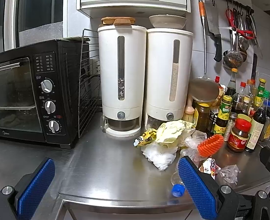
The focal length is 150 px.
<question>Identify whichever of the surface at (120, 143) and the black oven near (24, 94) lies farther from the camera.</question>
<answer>surface at (120, 143)</answer>
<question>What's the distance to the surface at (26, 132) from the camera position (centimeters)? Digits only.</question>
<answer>43.6</answer>
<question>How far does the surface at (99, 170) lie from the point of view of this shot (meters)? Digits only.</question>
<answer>0.398</answer>
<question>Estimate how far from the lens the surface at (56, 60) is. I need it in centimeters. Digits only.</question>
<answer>35.1</answer>
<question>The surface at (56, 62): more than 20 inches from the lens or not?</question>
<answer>no</answer>
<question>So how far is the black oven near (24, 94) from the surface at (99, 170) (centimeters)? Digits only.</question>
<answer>33.4</answer>
